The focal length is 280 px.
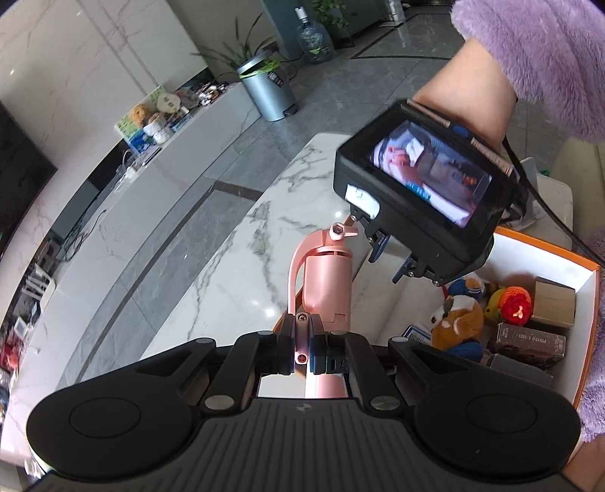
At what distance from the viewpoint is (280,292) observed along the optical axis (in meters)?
0.430

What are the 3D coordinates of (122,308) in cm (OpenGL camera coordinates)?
(-92.3, -27.9, -122.0)

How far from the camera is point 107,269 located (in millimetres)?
1307

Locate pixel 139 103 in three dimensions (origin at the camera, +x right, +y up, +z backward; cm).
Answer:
(-97.7, 89.7, -130.8)

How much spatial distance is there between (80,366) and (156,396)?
5.634 feet

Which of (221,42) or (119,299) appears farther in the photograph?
(221,42)

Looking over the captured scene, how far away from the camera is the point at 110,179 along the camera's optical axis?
4.702 ft

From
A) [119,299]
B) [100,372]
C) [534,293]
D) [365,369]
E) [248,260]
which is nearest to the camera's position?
[365,369]

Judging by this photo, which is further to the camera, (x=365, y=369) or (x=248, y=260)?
(x=248, y=260)

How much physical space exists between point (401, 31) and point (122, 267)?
10.270 ft

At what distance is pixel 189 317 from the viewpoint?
0.473 m

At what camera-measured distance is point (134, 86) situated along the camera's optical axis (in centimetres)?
124.9

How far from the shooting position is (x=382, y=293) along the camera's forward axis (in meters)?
0.361

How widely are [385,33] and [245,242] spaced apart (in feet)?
9.509

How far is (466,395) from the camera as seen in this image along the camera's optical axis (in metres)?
0.056

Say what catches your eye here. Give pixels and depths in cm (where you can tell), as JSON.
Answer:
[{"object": "long low white cabinet", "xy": [125, 197], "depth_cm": 128.3}, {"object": "wall-hung tv", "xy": [21, 167]}, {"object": "potted plant", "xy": [242, 57]}, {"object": "marble-topped desk", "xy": [242, 265], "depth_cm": 49.1}]

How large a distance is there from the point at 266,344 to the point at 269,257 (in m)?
0.375

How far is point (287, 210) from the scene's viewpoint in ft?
1.721
